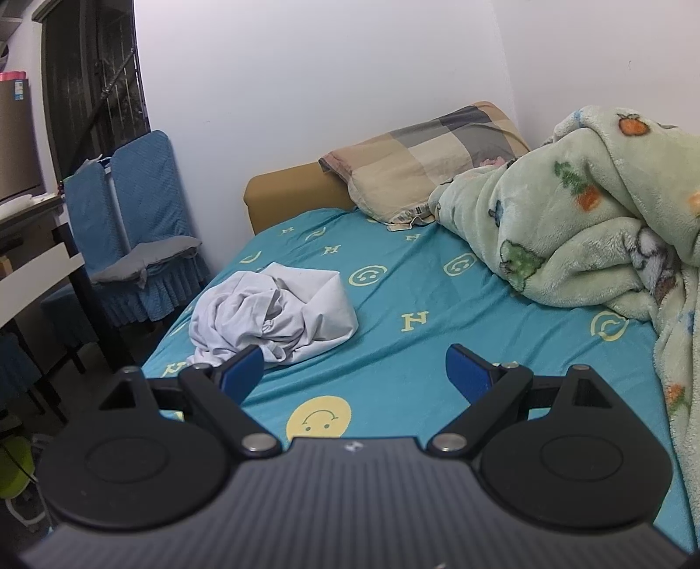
How far is point (561,258) from where the picture was taken? Round it.
39 centimeters

What's the depth to point (299,191)? Round it.
112 centimeters

Find the real distance, not the image one, between point (124,265) and point (283,123). Round it.
83 centimeters

